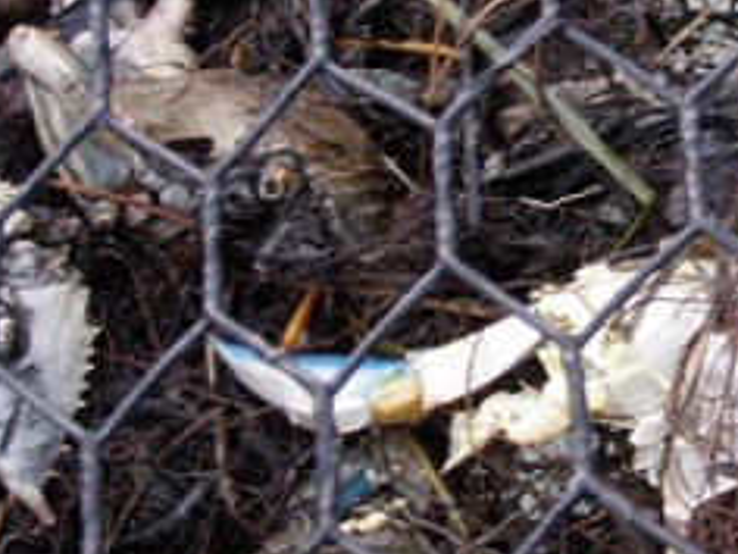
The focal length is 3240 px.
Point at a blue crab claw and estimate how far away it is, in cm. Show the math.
Pixel: (383, 377)
Edge pixels: (245, 386), (539, 345)
Span in the image = √((539 - 245)² + (386 - 345)²) = 297 px
Real span ≈ 5.5 cm
Depth = focal length × real span / span in the image = 3240 × 5.5 / 297 = 60.0 cm
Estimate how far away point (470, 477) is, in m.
0.61
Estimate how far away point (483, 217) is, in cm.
61.8
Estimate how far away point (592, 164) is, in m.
0.62
